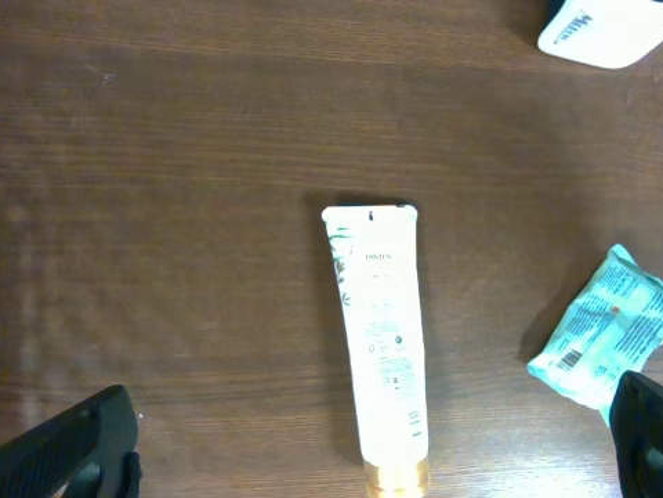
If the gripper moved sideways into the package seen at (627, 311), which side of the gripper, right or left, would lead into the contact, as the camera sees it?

right

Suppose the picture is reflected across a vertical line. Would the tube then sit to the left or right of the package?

right

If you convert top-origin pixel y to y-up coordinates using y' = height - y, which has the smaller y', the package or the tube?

the package

